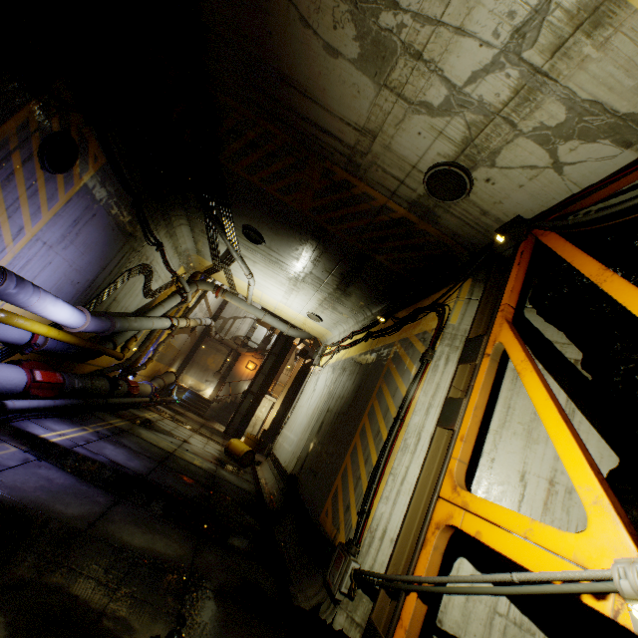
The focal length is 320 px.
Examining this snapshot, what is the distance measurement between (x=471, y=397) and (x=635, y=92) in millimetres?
3986

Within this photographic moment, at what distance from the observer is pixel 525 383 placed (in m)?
3.75

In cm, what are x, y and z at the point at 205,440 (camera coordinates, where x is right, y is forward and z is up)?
(-530, 1495, -567)

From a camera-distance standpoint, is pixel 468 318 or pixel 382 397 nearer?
pixel 468 318

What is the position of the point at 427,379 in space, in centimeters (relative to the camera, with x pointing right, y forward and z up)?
(197, 580, -110)

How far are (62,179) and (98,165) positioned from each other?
956 millimetres

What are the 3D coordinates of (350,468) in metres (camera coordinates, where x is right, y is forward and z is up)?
(0.66, 6.73, -3.14)

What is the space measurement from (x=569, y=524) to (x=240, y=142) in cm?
877

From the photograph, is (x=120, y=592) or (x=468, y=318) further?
(x=468, y=318)

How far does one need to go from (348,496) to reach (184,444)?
26.7 ft

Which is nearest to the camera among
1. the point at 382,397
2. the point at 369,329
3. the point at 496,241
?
the point at 496,241

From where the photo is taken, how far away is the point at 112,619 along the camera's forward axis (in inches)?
122

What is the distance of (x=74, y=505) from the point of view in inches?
181

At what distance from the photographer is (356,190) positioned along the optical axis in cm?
679

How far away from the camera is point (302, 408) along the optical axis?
14.2 meters

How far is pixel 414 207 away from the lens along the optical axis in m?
6.46

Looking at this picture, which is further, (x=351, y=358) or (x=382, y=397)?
(x=351, y=358)

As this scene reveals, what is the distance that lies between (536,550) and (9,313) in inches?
328

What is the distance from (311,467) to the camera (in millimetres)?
8992

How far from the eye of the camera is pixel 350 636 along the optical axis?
4.41 meters

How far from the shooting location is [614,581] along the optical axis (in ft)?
6.84

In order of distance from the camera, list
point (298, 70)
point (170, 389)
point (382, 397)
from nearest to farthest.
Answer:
point (298, 70)
point (382, 397)
point (170, 389)

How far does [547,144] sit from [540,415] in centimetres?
365
